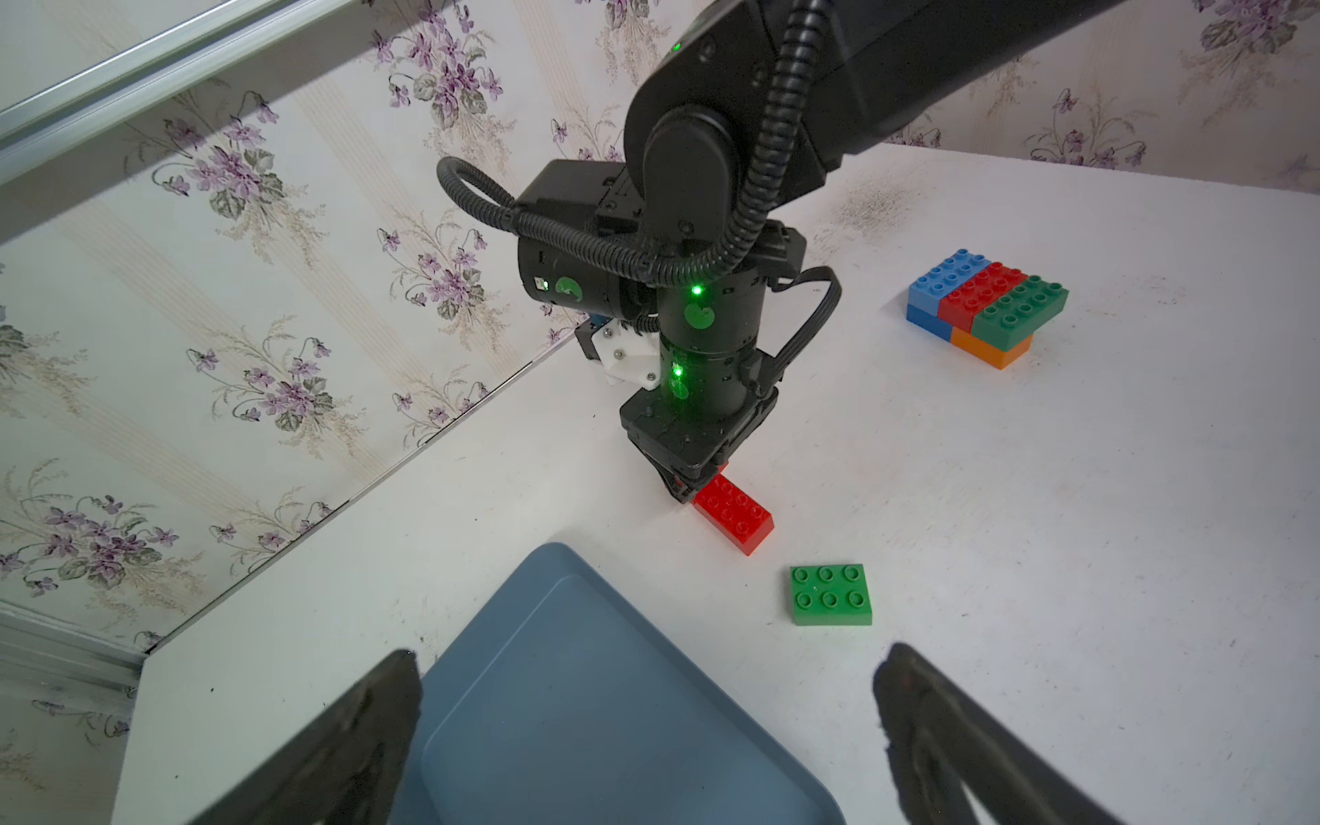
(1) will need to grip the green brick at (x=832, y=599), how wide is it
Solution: Approximately 4.7 centimeters.
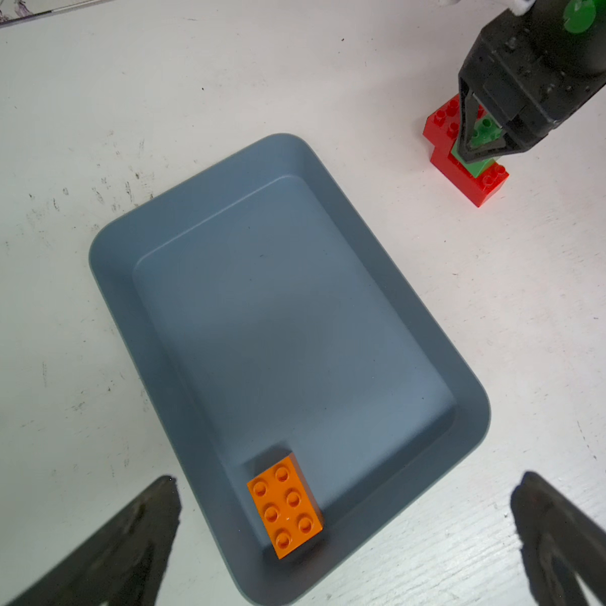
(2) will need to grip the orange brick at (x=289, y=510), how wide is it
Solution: Approximately 3.3 centimeters.
